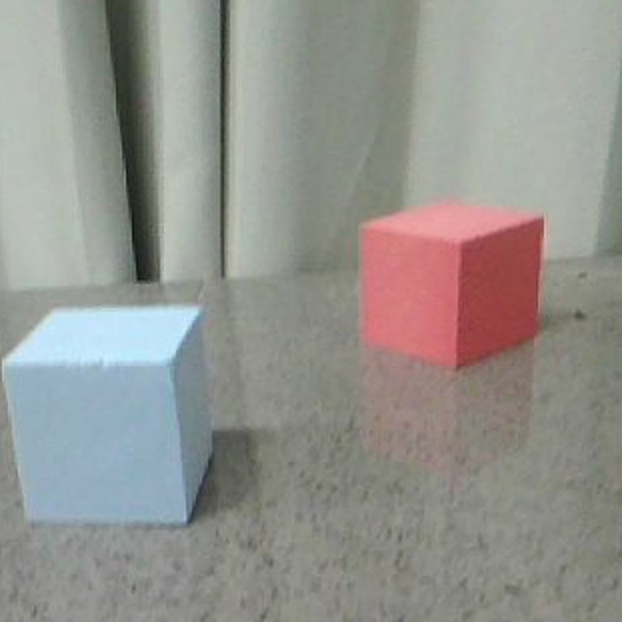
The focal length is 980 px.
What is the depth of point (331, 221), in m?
0.637
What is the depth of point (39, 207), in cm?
63.1
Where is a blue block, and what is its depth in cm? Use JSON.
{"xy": [105, 383], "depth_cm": 33.1}
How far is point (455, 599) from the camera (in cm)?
29.5
